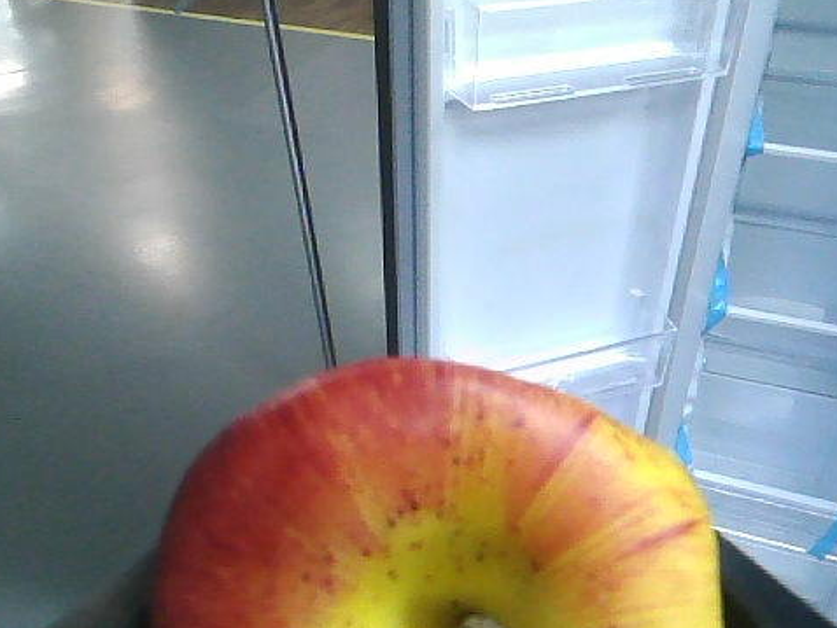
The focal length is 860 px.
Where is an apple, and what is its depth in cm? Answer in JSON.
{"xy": [440, 590], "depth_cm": 9.0}
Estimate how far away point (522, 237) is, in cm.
95.0
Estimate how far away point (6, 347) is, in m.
2.26
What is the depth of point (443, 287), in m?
0.90
